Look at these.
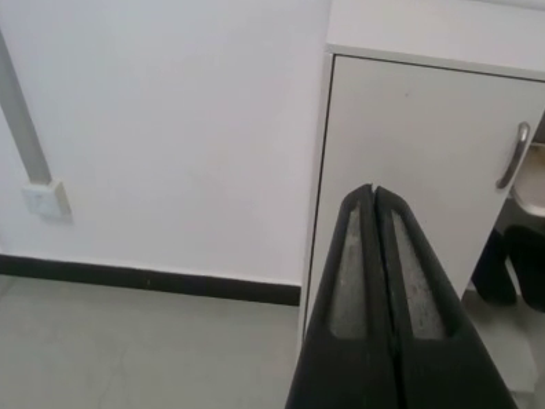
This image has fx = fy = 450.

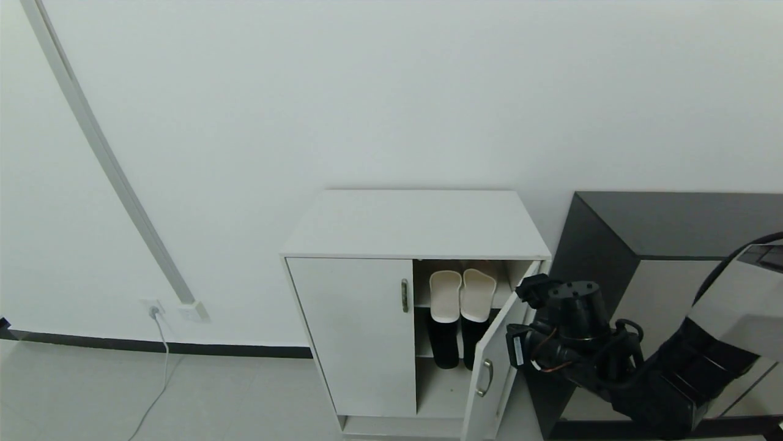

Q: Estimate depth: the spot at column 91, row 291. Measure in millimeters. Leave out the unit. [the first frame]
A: 1073
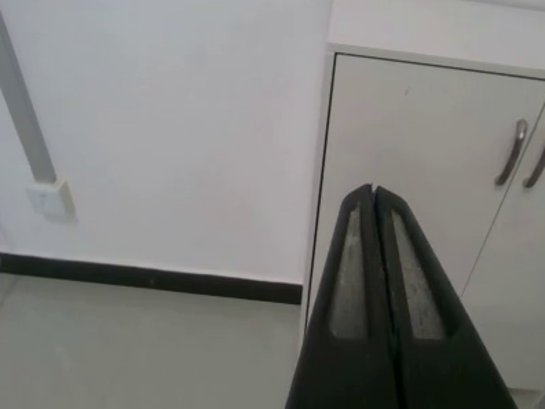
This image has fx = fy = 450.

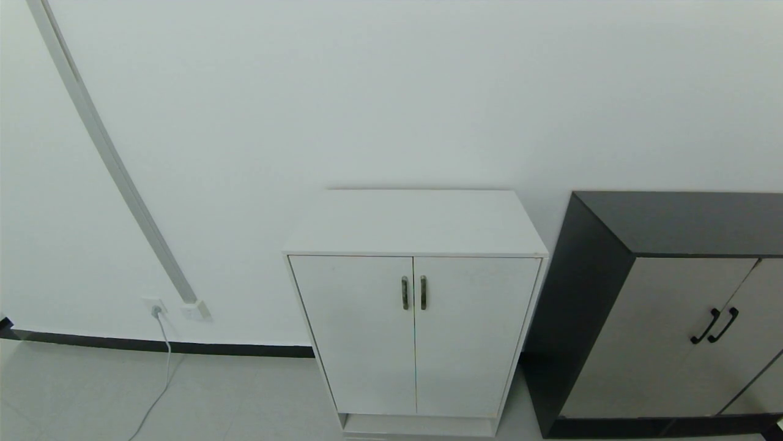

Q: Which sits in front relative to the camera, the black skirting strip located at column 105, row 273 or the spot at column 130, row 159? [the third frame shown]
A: spot at column 130, row 159
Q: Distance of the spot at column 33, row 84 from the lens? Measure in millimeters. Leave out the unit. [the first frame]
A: 798
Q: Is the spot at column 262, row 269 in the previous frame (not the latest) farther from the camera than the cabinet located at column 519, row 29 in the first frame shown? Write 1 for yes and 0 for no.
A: 1
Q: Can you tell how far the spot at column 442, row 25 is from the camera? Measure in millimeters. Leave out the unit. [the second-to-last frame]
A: 501
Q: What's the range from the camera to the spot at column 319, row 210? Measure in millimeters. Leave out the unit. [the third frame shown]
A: 538
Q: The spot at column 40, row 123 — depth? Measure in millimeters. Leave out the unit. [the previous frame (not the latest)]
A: 852
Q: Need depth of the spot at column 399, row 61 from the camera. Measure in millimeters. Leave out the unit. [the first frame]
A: 418
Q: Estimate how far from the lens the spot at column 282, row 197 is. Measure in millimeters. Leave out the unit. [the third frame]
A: 876
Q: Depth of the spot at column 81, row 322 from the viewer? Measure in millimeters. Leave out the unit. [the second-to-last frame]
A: 1016
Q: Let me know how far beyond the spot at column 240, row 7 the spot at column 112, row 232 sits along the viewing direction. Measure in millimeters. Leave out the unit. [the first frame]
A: 308
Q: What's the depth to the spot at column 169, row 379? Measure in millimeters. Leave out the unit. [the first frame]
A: 908
